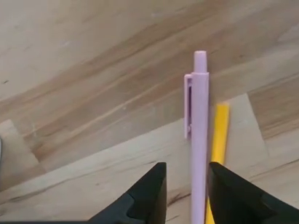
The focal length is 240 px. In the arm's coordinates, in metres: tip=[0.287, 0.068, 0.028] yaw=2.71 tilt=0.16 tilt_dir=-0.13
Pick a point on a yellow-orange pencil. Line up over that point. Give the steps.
Yellow-orange pencil: pixel (220, 136)
Going straight down, the gripper lands at: (193, 138)
Error right in the picture ≈ 0.015 m
Error up in the picture ≈ 0.003 m
Picture right, in the arm's axes = (cos(yaw), sin(yaw)) = (cos(2.71), sin(2.71)) = (-0.908, 0.418)
Picture up, in the arm's axes = (-sin(yaw), cos(yaw)) = (-0.418, -0.908)
Move = error right × picture right + error up × picture up = 0.015 × (-0.908, 0.418) + 0.003 × (-0.418, -0.908) = (-0.015, 0.004) m
Target = tip + move = (0.287, 0.068) + (-0.015, 0.004) = (0.272, 0.072) m
Distance to move = √((-0.015)² + 0.004²) = 0.016 m
Already lined up (within 0.02 m)? 0.016 < 0.02, so yes
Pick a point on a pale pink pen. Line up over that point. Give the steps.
Pale pink pen: pixel (198, 146)
Going straight down, the gripper lands at: (193, 138)
Error right in the picture ≈ 0.004 m
Error up in the picture ≈ -0.005 m
Picture right, in the arm's axes = (cos(yaw), sin(yaw)) = (cos(2.71), sin(2.71)) = (-0.908, 0.418)
Picture up, in the arm's axes = (-sin(yaw), cos(yaw)) = (-0.418, -0.908)
Move = error right × picture right + error up × picture up = 0.004 × (-0.908, 0.418) + (-0.005) × (-0.418, -0.908) = (-0.002, 0.006) m
Target = tip + move = (0.287, 0.068) + (-0.002, 0.006) = (0.285, 0.074) m
Distance to move = √((-0.002)² + 0.006²) = 0.006 m
Already lined up (within 0.02 m)? 0.006 < 0.02, so yes
